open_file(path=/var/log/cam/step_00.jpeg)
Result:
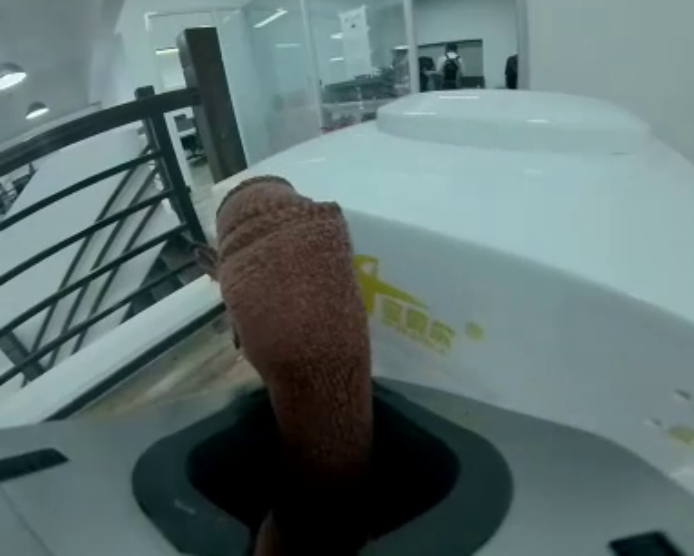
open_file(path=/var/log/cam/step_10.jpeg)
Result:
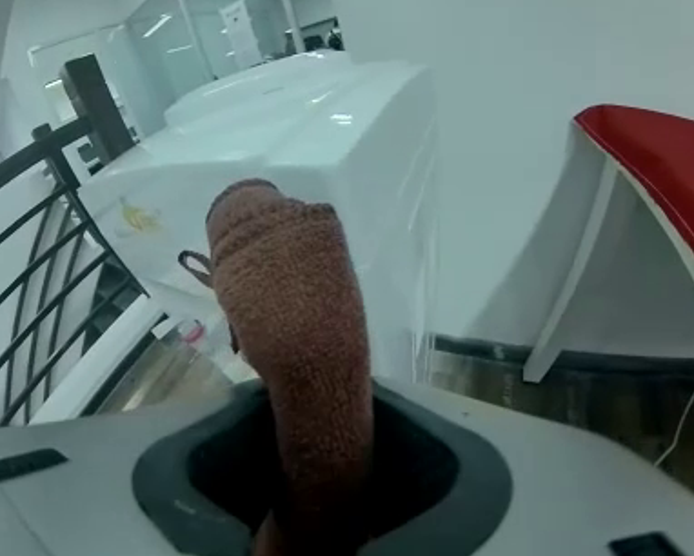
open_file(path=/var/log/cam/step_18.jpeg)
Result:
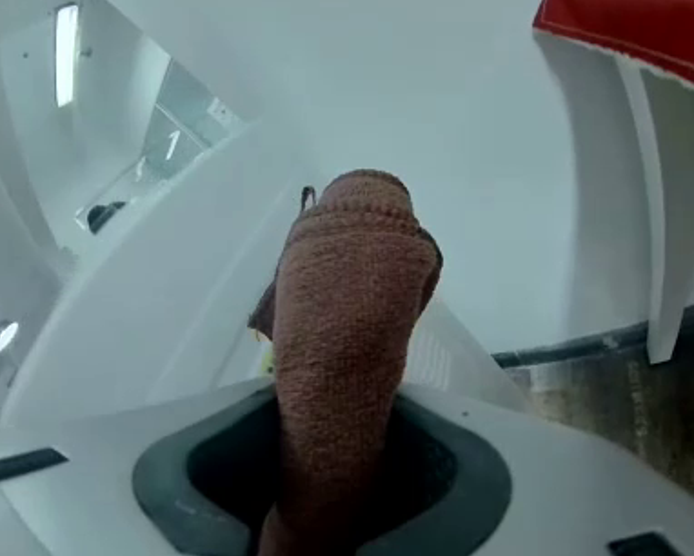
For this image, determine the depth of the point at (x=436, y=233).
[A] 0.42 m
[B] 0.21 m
[A] 0.42 m
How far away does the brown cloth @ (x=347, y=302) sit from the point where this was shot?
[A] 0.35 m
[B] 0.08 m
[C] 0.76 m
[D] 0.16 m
[B] 0.08 m
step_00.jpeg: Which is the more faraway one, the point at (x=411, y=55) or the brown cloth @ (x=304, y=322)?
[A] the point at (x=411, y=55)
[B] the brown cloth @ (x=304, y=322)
[A] the point at (x=411, y=55)
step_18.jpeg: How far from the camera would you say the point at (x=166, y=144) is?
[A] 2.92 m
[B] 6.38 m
[A] 2.92 m
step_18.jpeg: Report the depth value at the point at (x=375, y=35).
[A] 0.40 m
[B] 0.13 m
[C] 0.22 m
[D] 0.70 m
[C] 0.22 m
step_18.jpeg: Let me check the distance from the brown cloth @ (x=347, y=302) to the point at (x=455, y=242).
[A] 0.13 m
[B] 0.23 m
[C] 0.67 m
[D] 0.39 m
[D] 0.39 m
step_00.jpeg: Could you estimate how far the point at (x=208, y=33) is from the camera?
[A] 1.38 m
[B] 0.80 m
[B] 0.80 m
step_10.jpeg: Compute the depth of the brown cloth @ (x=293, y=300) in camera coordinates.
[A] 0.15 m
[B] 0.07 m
[B] 0.07 m
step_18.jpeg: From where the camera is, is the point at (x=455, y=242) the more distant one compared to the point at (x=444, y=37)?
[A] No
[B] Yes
[B] Yes
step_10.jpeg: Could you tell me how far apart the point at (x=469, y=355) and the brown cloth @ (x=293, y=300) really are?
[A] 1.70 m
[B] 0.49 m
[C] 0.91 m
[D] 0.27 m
[C] 0.91 m
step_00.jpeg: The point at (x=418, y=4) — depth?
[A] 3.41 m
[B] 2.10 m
[A] 3.41 m
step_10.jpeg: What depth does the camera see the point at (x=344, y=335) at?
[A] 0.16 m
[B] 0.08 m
[B] 0.08 m
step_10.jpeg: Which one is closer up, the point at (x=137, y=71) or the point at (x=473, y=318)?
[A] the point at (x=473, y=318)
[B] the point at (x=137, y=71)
[A] the point at (x=473, y=318)
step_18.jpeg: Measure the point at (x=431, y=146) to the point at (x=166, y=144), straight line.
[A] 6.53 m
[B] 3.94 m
[B] 3.94 m
